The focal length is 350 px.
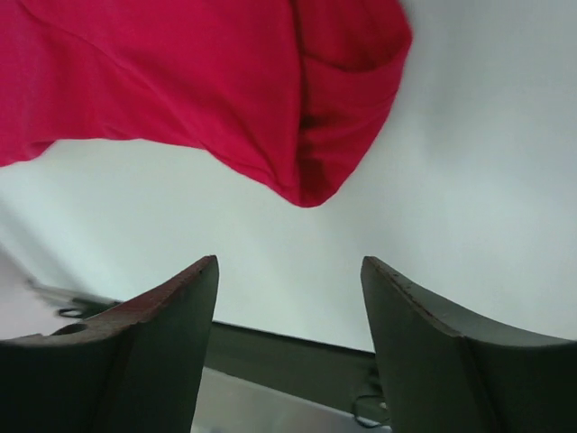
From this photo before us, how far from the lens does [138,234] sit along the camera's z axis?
1.315ft

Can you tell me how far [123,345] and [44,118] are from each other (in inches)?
12.50

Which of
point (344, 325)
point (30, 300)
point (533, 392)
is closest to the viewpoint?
point (533, 392)

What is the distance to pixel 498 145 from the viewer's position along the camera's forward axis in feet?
0.58

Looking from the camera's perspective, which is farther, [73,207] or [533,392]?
[73,207]

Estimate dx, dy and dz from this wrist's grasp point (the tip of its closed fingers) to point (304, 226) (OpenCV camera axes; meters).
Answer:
(0.014, -0.008, 0.124)

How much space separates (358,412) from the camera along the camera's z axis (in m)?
0.40

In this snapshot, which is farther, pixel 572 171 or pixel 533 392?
pixel 572 171

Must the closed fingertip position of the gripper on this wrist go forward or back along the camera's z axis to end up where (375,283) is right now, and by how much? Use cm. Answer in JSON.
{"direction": "back", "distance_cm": 2.3}

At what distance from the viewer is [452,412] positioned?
0.220 ft

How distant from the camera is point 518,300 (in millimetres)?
225

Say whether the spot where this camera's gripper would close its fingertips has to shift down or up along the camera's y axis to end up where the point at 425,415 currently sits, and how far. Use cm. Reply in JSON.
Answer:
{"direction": "down", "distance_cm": 2.8}

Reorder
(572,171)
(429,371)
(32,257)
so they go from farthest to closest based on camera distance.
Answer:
(32,257) > (572,171) > (429,371)

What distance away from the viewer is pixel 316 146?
0.676 feet

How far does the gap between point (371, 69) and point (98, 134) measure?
244 mm

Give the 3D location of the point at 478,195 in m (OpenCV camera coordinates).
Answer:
(0.108, -0.011, 0.196)

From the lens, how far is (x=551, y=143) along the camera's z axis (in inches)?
6.45

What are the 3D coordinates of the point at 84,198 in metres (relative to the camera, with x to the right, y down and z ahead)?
(-0.235, -0.019, 0.407)

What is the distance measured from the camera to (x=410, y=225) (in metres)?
0.23

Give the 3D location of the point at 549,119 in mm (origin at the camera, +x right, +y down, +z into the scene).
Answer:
(120, -44, 158)

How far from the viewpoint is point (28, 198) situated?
482 millimetres

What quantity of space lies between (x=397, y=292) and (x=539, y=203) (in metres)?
0.14

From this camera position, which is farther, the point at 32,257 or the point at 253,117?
the point at 32,257

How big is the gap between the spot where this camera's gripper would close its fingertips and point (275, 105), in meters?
0.09

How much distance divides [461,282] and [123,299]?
494mm

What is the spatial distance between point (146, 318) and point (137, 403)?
0.02 m

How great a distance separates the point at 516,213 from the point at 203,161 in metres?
0.22
